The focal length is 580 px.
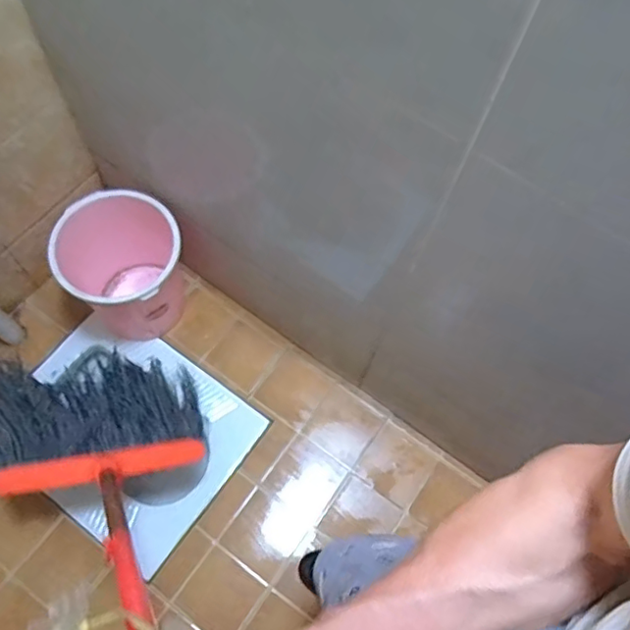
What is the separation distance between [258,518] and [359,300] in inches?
22.86

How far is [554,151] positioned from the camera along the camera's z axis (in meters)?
0.570

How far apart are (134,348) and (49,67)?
623mm

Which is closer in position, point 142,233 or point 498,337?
point 498,337

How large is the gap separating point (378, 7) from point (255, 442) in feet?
3.294

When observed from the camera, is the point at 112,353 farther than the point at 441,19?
Yes

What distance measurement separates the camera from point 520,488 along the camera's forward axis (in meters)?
0.363

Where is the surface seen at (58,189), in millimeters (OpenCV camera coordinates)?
(-576, -281, 1293)

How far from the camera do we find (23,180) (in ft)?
3.922

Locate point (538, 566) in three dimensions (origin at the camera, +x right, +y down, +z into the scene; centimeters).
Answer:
(13.5, 15.2, 34.9)

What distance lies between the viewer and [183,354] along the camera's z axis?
4.586 ft

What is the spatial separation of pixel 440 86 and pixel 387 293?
427mm

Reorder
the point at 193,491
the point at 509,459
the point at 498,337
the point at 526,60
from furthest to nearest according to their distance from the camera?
the point at 193,491 > the point at 509,459 > the point at 498,337 > the point at 526,60

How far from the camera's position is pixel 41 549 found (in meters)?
1.236

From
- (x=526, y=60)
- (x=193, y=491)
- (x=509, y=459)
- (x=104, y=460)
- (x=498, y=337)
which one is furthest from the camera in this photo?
(x=193, y=491)

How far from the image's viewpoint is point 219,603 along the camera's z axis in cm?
120.8

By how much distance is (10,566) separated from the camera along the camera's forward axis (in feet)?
4.001

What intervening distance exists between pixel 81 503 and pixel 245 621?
42.8cm

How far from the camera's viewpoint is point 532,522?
35.3 centimetres

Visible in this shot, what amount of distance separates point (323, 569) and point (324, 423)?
629 millimetres

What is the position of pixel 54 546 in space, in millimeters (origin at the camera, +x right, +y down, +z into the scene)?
(-555, 493, 1228)

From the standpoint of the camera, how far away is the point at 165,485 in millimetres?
1315

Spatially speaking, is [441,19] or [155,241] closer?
[441,19]
